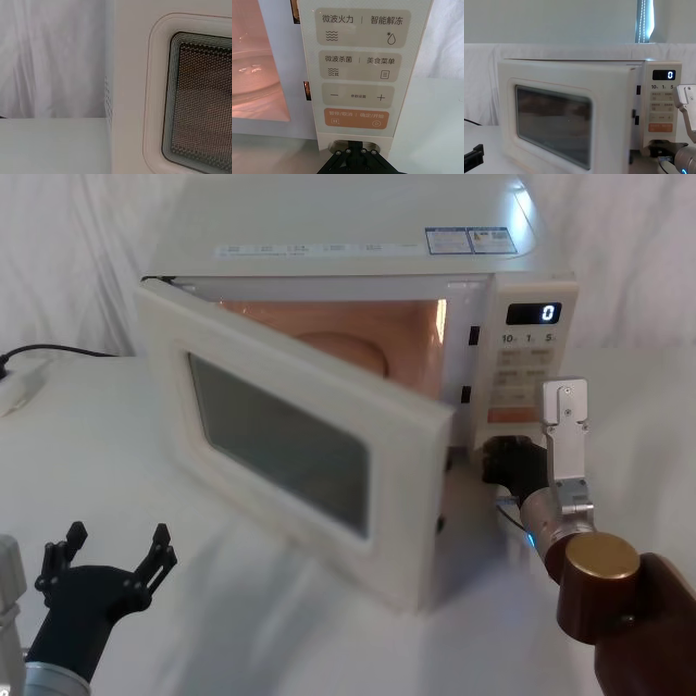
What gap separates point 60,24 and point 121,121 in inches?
13.59

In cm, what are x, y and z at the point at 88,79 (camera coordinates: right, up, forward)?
(-5.2, 1.4, 66.8)

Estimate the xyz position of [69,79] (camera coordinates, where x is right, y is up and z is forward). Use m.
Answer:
(-0.088, 0.014, 0.666)

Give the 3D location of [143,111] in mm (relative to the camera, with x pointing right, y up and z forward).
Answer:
(27, -25, 344)

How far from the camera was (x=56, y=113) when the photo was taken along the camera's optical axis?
0.679 meters

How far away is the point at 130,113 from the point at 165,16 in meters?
0.099

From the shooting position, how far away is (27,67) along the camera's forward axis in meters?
0.654

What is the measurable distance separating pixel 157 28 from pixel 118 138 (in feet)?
0.385

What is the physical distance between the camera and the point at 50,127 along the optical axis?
0.583 metres

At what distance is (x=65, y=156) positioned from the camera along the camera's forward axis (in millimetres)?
486

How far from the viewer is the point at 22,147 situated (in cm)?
50.9

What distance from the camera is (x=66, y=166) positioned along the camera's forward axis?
17.94 inches

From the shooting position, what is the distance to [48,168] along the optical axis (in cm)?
45.3

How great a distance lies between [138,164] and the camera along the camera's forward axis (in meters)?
0.363

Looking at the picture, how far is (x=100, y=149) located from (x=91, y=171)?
6.8cm

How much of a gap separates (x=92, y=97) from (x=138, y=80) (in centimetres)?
35.1

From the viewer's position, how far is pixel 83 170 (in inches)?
17.64
